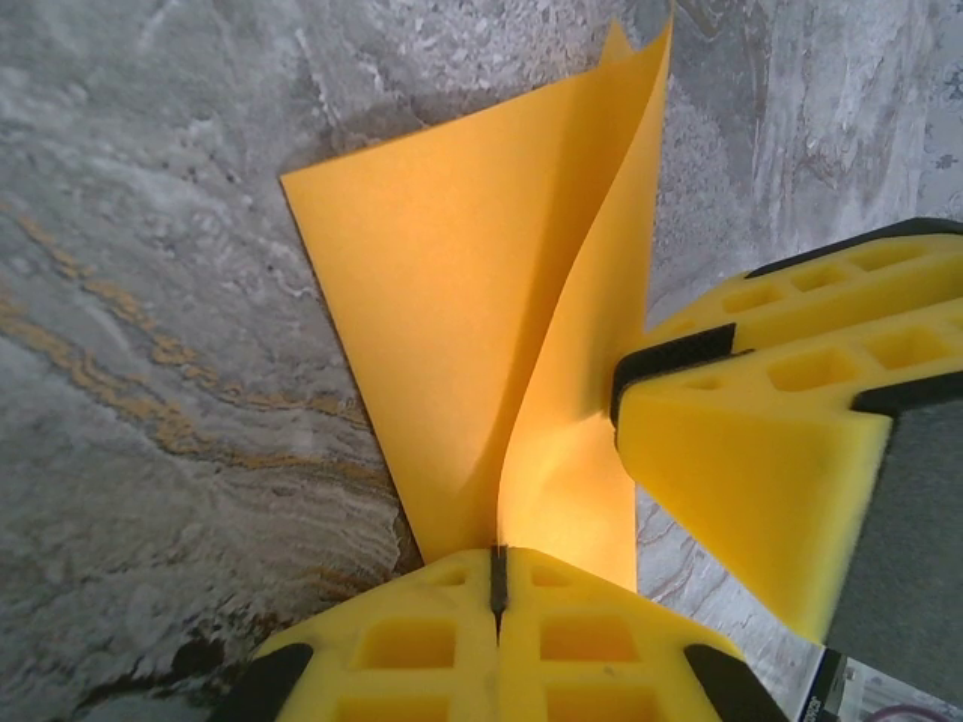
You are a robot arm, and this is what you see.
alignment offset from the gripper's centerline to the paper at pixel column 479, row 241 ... 0.3 centimetres left, 5.1 centimetres up
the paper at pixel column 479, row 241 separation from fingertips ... 5.3 centimetres
